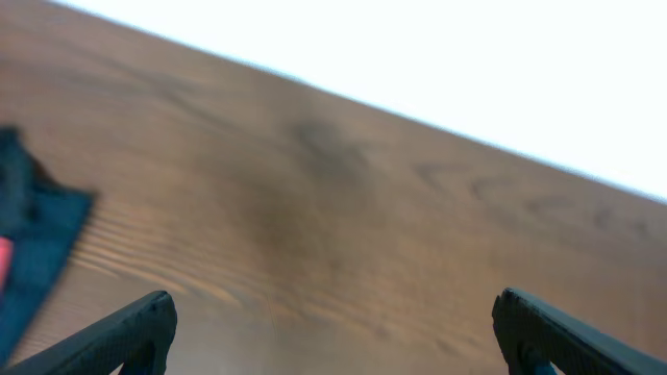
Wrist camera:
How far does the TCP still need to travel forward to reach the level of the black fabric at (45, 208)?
~23.0 centimeters
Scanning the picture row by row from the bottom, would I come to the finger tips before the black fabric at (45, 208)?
Yes
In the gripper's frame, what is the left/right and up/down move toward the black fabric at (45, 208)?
Left: 30.1 centimeters, then down: 9.9 centimeters
